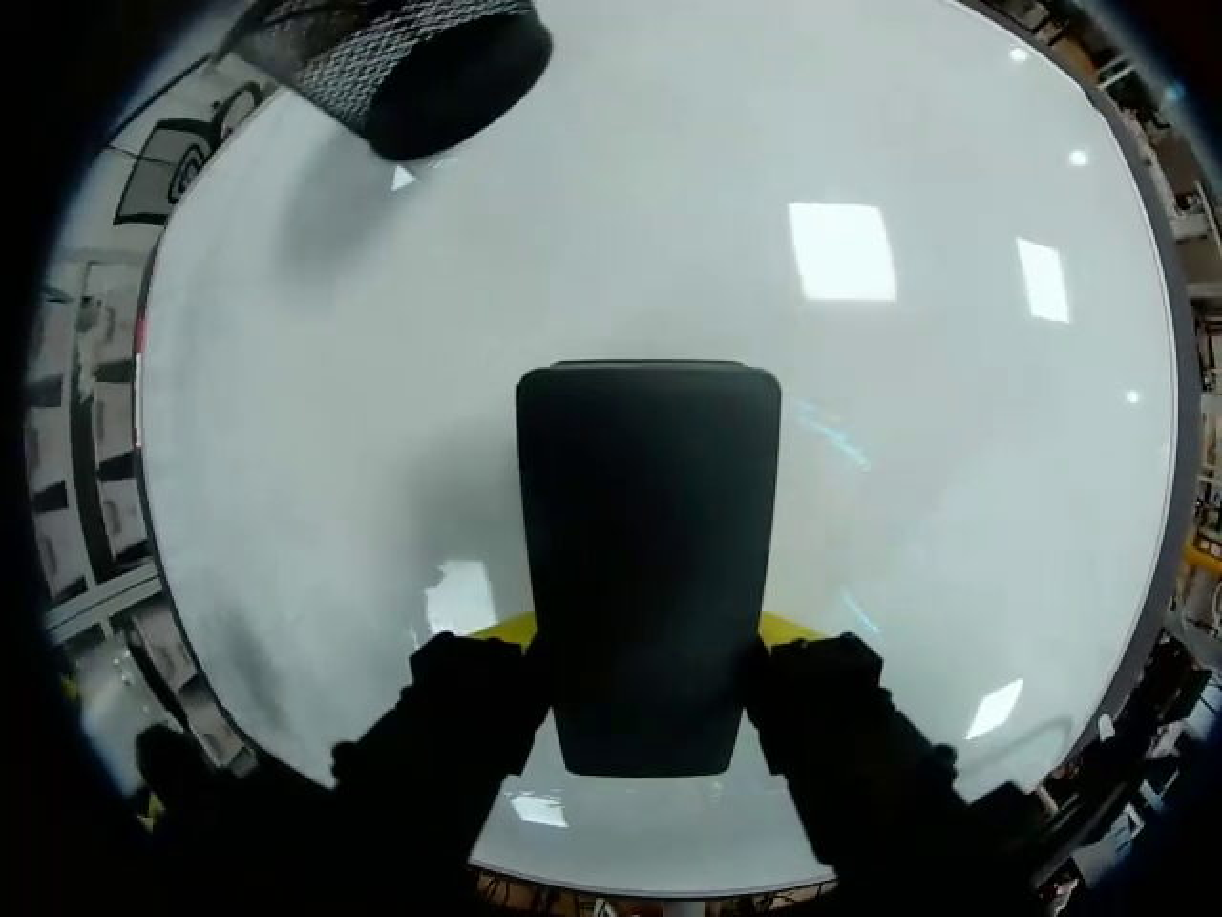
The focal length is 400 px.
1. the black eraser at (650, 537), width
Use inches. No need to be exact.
The black eraser at (650, 537) has a width of 2 inches.
